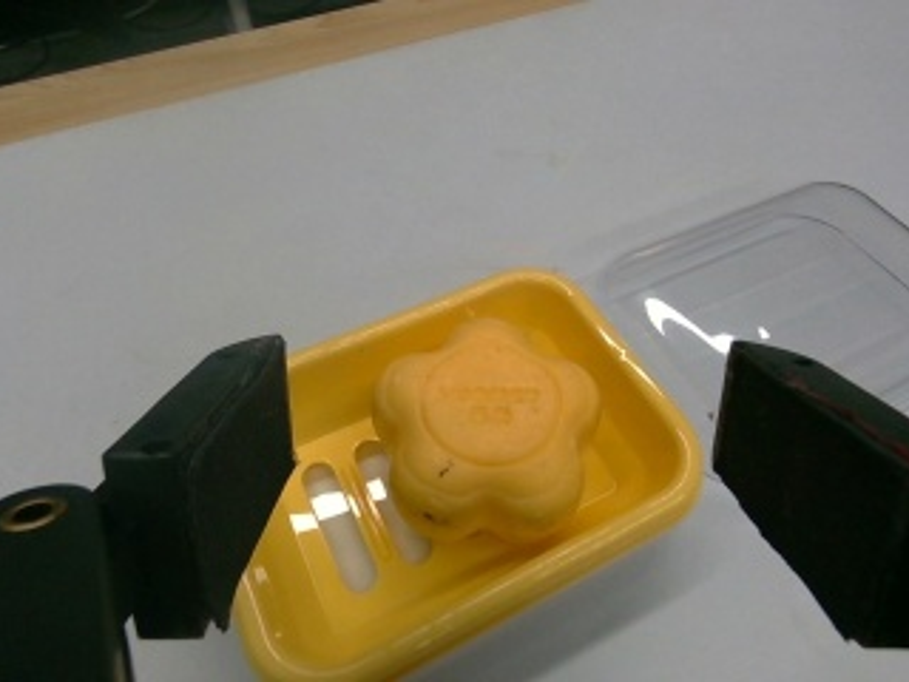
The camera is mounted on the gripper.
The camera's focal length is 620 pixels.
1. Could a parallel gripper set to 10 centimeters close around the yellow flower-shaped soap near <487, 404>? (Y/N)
Y
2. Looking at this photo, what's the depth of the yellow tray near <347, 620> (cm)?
Close to 16.9 centimeters.
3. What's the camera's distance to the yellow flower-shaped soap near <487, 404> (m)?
About 0.164 meters from the camera.
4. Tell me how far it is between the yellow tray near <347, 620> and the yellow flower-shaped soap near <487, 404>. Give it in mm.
Somewhere around 71 millimeters.
